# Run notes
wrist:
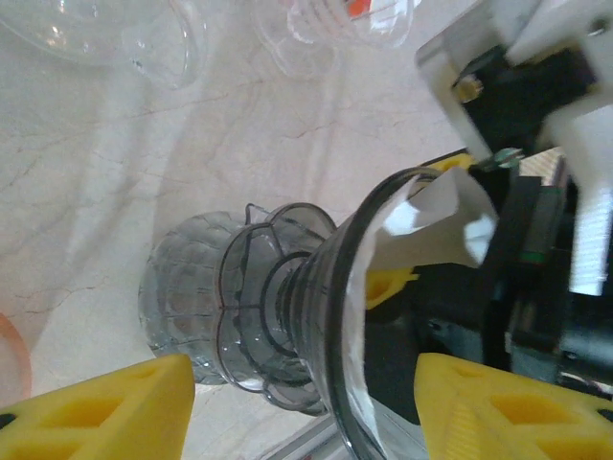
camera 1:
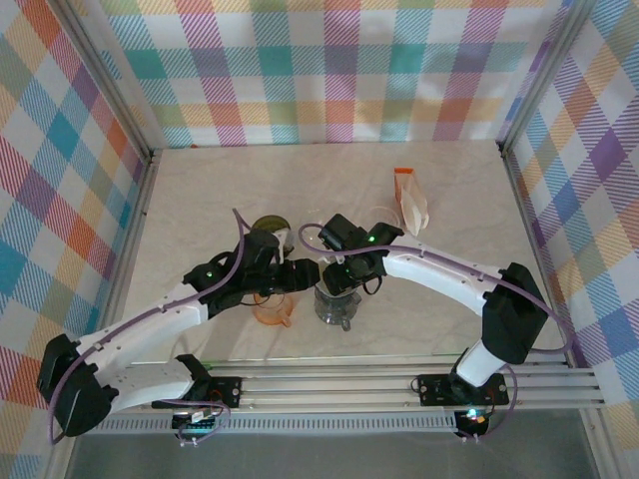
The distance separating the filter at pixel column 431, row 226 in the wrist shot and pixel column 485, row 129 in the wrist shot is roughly 0.040 m.
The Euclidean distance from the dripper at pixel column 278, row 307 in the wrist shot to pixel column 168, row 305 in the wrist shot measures 0.071 m.
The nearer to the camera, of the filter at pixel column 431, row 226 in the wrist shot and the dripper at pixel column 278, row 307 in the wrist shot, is the filter.
